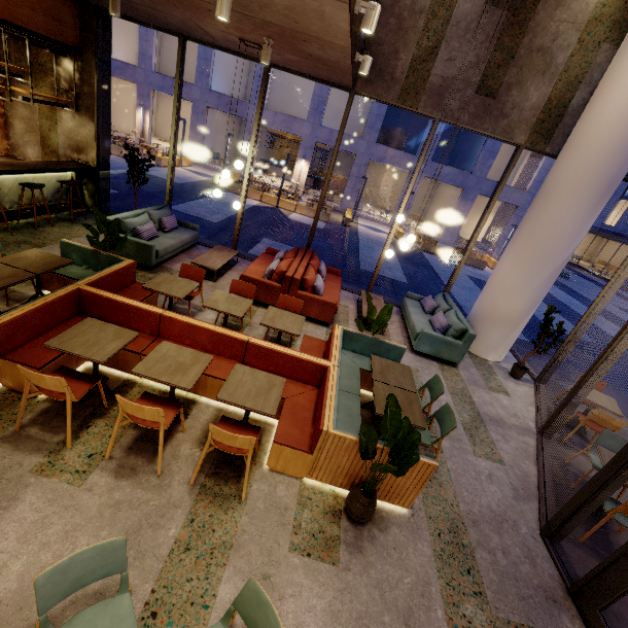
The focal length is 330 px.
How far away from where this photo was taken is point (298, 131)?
74.9 feet

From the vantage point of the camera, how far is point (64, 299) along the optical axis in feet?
13.6

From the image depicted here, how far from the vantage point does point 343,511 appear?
357 cm

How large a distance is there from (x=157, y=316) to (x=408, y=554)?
4.02 metres

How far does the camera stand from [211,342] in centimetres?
445

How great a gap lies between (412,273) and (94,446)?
13.6 meters

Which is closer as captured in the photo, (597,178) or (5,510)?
(5,510)

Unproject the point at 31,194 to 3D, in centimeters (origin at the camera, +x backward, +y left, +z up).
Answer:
(-766, 665, 282)

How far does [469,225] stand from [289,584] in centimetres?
3437

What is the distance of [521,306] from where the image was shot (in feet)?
24.1

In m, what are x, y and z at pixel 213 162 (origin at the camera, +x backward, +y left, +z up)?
(-26.91, 8.27, 12.50)

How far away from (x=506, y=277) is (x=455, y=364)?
7.42 feet

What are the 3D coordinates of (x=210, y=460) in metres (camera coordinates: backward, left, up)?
(-3.63, 1.14, -1.61)

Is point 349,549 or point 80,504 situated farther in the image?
point 349,549

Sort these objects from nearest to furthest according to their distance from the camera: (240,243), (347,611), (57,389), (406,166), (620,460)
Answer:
1. (347,611)
2. (57,389)
3. (620,460)
4. (240,243)
5. (406,166)

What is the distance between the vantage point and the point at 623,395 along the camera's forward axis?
9.49m

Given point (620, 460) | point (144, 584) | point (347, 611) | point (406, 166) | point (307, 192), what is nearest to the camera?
point (144, 584)

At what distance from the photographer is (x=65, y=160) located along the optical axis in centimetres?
867

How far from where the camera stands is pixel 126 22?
78.3 ft

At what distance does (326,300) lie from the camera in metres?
6.90

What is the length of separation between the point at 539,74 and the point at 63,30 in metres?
10.2

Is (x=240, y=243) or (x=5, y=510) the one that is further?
(x=240, y=243)

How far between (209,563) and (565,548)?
412 cm
